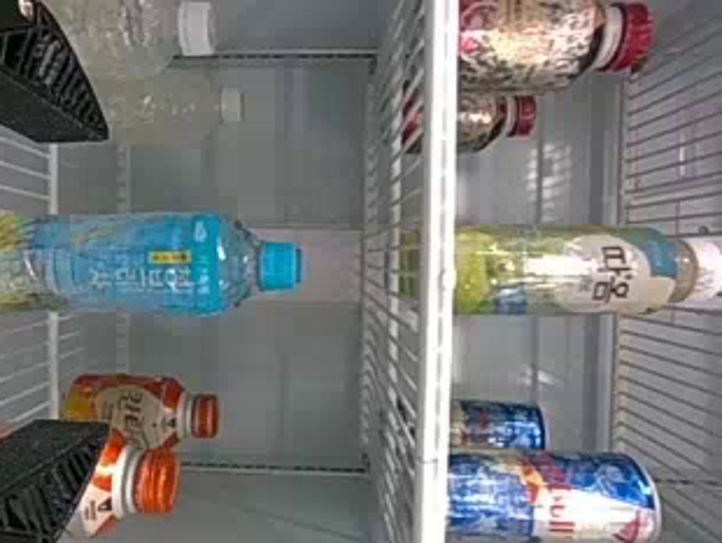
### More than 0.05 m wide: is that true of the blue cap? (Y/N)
N

